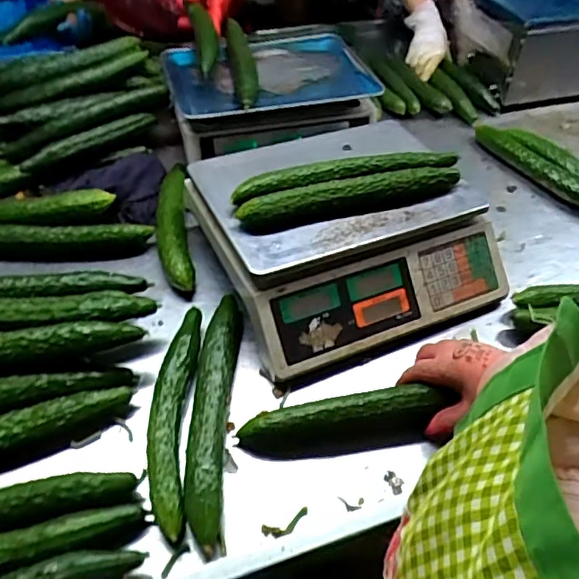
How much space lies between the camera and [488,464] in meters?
0.243

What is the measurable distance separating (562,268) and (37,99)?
76.0cm

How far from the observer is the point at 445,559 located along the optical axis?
23.2 centimetres

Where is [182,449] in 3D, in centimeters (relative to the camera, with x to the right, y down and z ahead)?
(-10.5, 15.7, 54.2)

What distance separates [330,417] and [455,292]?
9.21 inches

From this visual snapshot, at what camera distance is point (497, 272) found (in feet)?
2.242

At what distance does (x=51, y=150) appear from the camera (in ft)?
2.471

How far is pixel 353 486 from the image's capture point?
0.534 m

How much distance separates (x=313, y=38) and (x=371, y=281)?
0.436 meters

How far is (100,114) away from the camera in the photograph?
0.756 metres

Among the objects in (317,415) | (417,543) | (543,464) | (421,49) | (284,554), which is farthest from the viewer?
(421,49)

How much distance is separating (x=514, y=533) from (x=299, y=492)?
0.362 metres

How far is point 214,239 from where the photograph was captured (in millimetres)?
647

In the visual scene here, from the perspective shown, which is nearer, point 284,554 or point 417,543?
point 417,543

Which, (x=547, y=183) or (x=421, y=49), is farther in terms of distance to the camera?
(x=421, y=49)

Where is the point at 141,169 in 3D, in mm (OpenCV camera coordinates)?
(-199, -162, 744)

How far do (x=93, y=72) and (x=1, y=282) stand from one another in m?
0.330

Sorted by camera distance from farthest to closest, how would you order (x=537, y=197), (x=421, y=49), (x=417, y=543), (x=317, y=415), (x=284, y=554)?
(x=421, y=49) > (x=537, y=197) > (x=317, y=415) > (x=284, y=554) > (x=417, y=543)

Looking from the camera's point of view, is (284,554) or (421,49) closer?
(284,554)

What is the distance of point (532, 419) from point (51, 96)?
0.779 m

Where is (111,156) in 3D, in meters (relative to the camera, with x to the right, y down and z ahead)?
(-0.251, -0.187, 0.778)

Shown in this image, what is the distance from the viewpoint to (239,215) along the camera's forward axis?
60.3 centimetres

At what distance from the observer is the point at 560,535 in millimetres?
166
